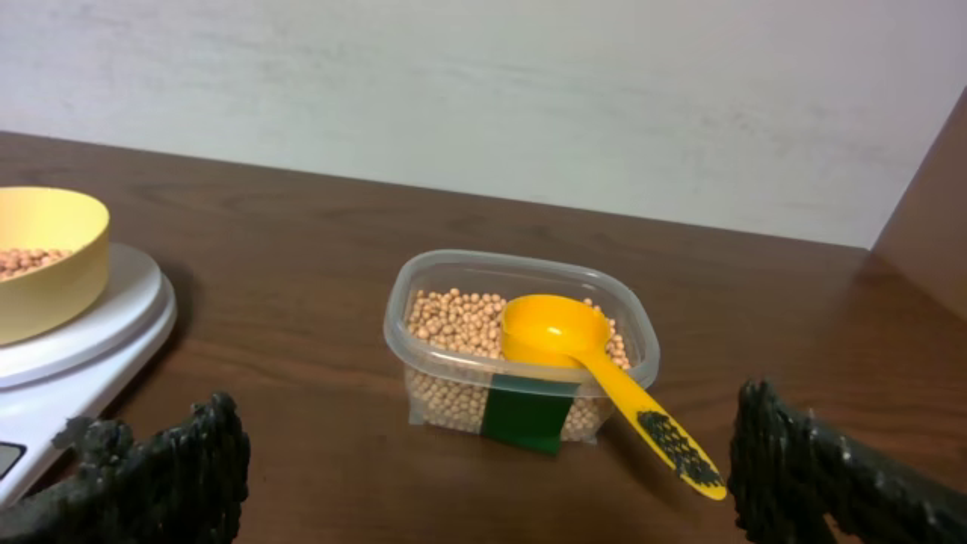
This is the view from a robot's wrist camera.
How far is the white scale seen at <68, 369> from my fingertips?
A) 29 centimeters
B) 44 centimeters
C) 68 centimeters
A
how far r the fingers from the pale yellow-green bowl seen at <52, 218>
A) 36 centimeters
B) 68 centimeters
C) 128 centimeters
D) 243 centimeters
A
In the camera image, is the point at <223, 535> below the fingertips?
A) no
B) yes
B
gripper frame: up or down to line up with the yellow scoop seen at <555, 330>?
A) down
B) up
A
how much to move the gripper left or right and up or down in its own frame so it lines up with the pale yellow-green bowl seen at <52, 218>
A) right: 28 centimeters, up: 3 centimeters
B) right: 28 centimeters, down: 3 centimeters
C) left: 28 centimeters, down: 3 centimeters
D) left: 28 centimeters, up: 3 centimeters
C
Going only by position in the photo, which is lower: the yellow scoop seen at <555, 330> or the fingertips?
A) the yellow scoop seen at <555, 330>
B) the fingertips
B
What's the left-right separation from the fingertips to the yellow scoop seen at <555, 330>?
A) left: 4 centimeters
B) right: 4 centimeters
B
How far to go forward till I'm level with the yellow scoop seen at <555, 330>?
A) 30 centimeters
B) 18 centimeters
B
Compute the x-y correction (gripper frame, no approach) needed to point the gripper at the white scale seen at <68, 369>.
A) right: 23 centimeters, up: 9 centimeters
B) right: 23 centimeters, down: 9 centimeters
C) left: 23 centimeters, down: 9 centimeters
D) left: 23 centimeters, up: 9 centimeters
C
